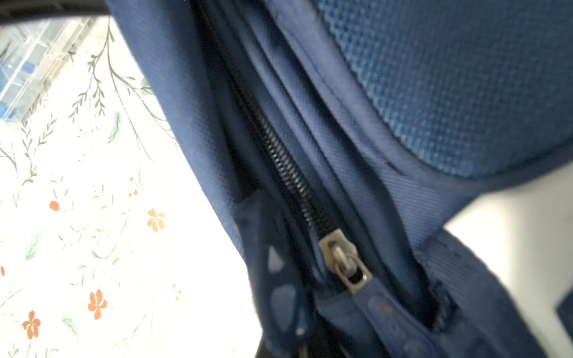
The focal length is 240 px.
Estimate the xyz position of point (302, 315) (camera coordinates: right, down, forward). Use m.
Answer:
(0.004, 0.034, 0.066)

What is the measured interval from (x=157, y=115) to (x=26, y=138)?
0.12 m

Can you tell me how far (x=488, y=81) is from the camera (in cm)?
5.3

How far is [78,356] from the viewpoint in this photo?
18.2cm

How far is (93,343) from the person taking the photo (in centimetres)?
18.0

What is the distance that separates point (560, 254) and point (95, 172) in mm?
247

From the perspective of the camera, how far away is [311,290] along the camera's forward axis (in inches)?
3.27

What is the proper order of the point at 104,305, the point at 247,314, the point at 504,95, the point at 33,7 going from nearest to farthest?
the point at 504,95, the point at 33,7, the point at 247,314, the point at 104,305

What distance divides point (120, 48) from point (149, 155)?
0.08 meters

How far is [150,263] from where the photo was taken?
6.67 inches

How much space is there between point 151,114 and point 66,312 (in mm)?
151

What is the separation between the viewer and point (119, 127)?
0.581ft

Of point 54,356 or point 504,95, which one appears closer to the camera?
point 504,95

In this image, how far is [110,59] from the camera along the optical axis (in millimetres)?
180

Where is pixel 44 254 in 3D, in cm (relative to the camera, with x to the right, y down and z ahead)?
(-18.6, 5.4, 19.2)

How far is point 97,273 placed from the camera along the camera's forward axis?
0.590 feet

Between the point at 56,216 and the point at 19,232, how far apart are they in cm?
3.9

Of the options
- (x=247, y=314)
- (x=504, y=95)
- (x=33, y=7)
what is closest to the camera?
(x=504, y=95)

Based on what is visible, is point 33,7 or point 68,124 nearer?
point 33,7

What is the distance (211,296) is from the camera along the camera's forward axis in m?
0.16

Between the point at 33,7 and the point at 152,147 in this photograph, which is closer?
the point at 33,7

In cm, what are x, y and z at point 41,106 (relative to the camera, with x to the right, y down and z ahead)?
(-19.7, -5.5, 19.6)

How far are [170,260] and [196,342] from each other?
52mm
